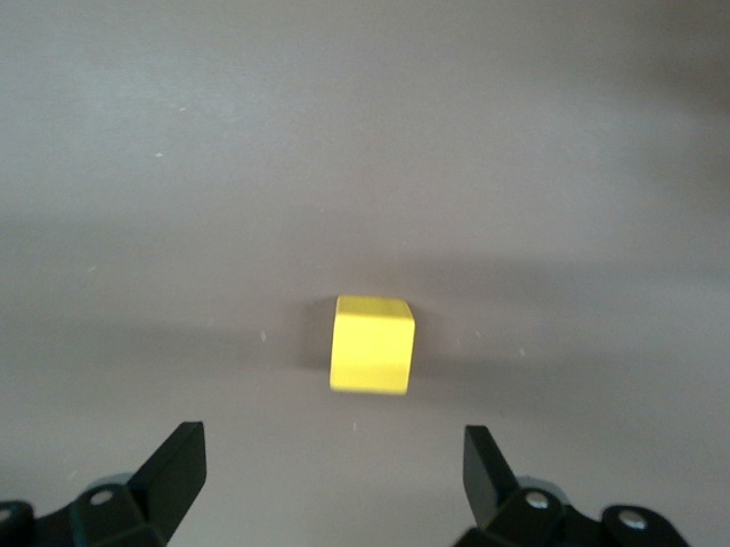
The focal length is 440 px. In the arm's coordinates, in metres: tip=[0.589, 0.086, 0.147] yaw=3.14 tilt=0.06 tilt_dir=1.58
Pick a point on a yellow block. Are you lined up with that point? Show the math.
Yellow block: at (373, 327)
Spot straight below the gripper: (348, 341)
Error right in the picture ~ 0.016 m
Error up in the picture ~ 0.009 m
Picture right, in the arm's axes = (cos(yaw), sin(yaw)) = (cos(3.14), sin(3.14)) = (-1.000, 0.002)
Picture up, in the arm's axes = (-sin(yaw), cos(yaw)) = (-0.002, -1.000)
Move = error right * picture right + error up * picture up = 0.016 * (-1.000, 0.002) + 0.009 * (-0.002, -1.000) = (-0.016, -0.009) m
New position = tip + move = (0.589, 0.086) + (-0.016, -0.009) = (0.573, 0.077) m
Distance to move = sqrt((-0.016)**2 + (-0.009)**2) = 0.018 m
Lined up (within 0.02 m)? 0.018 < 0.02, so yes
